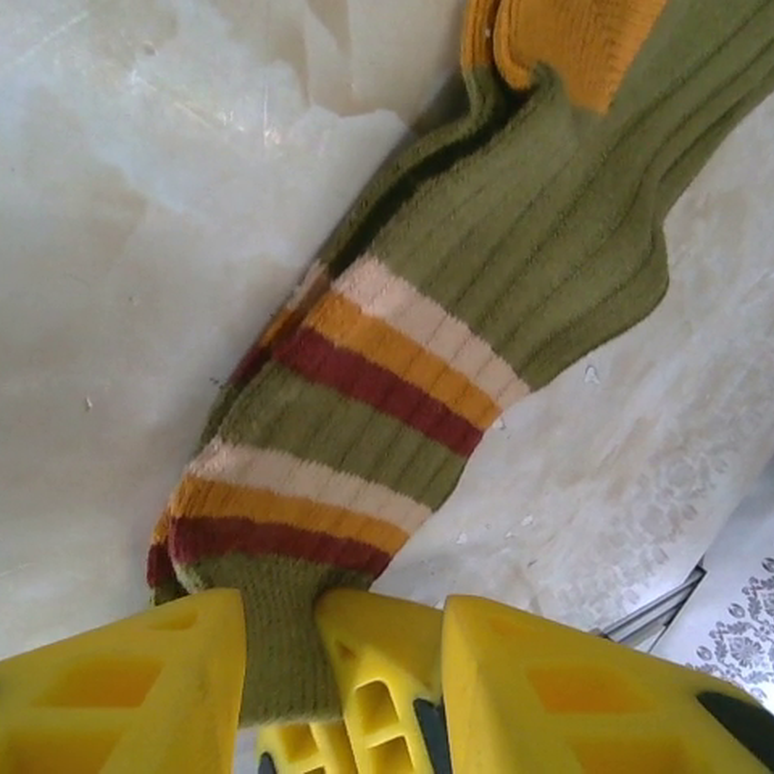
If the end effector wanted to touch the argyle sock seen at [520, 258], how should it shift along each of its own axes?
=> 4.2 cm right, 3.4 cm up, 8.3 cm forward
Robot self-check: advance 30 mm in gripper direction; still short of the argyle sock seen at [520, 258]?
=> yes
